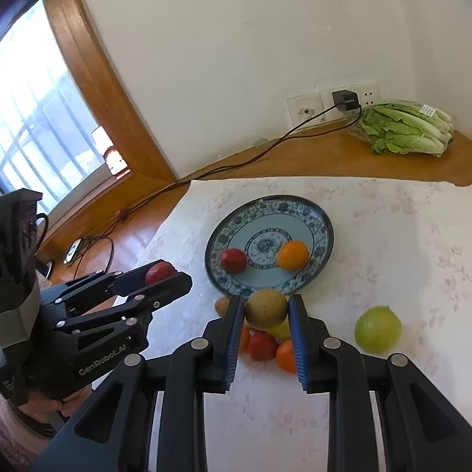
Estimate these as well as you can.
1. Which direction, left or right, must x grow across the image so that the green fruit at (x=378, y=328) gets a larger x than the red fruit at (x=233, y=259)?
Right.
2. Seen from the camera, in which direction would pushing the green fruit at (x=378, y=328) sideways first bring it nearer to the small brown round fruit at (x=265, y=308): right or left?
Left.
